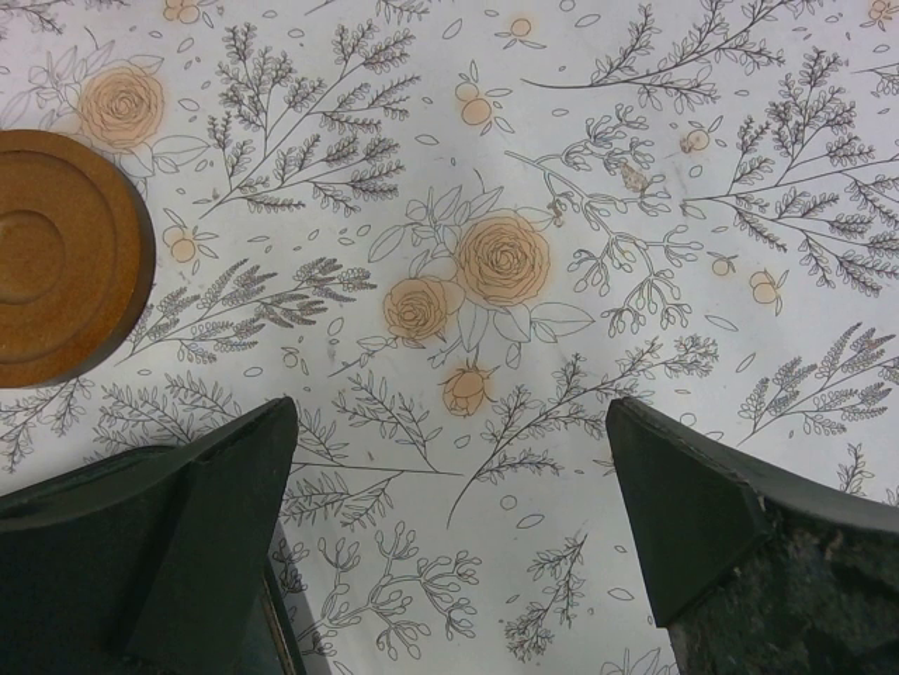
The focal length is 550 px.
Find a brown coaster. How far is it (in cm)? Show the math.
Location: (76, 231)
Opposite edges: (77, 144), (77, 374)
Apparent size = 374 - 144 = 230 px
True size: about 9.6 cm
Depth = focal length * true size / apparent size = 550 * 9.6 / 230 = 23.0 cm
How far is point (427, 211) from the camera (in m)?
0.231
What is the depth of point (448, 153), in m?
0.233
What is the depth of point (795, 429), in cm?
21.7
